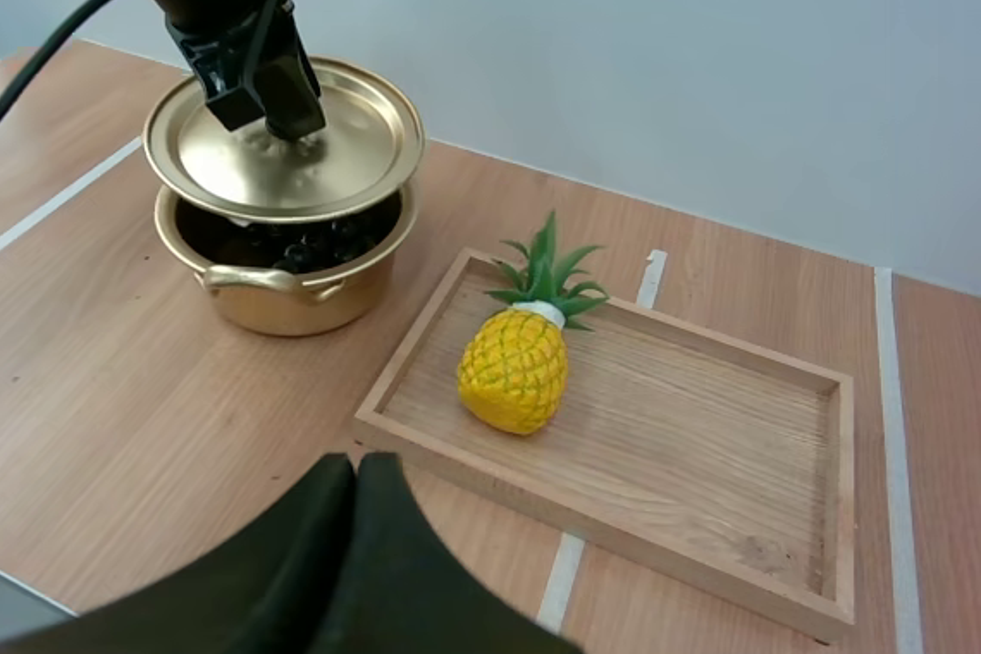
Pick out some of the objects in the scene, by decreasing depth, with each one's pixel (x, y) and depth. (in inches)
- gold metal pot: [259, 300]; 15.6 in
- wooden tray: [723, 467]; 14.8 in
- yellow toy pineapple: [512, 374]; 13.7 in

